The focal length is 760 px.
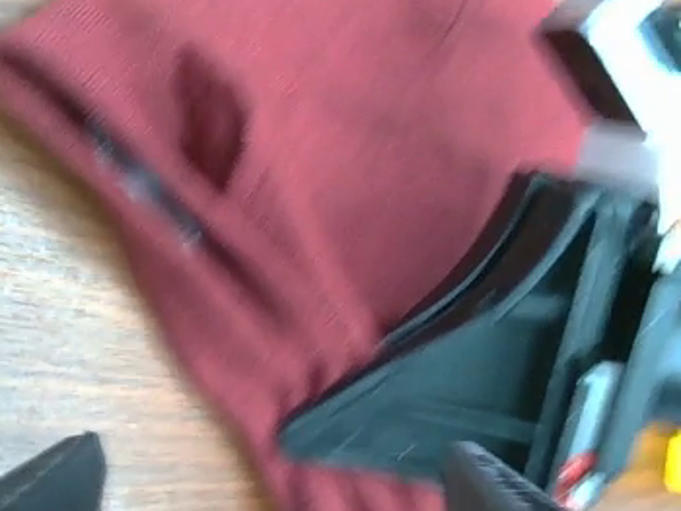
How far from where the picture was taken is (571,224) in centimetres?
21.7

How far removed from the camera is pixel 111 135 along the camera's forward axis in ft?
0.671

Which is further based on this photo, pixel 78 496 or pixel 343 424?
pixel 343 424

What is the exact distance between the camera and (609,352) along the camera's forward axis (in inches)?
9.00

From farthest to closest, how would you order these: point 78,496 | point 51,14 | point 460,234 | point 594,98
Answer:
point 460,234
point 594,98
point 51,14
point 78,496

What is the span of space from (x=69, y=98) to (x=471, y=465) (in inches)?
5.53

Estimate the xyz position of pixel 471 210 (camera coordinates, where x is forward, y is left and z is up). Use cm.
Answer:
(32.6, -5.5, 1.8)

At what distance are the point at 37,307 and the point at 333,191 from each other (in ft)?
0.374

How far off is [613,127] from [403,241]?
0.285 ft

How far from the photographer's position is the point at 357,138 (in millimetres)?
283

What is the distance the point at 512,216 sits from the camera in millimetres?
249

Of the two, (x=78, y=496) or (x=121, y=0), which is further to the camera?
(x=121, y=0)

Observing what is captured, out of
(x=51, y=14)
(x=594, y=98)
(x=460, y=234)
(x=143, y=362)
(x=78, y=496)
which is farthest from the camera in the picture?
(x=460, y=234)

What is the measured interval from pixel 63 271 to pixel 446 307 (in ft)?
0.394

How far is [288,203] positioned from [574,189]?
0.288 feet

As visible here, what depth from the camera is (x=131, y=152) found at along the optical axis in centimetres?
20.8

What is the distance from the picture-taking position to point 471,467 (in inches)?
5.00

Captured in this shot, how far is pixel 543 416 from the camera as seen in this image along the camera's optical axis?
0.228 metres

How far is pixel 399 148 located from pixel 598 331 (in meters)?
0.110

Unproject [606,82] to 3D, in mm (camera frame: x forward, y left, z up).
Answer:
(235, -79, 51)

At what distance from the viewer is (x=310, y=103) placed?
267 mm

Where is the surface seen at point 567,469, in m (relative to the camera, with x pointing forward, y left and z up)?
(0.227, -0.069, -0.065)

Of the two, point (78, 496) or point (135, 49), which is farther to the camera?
point (135, 49)
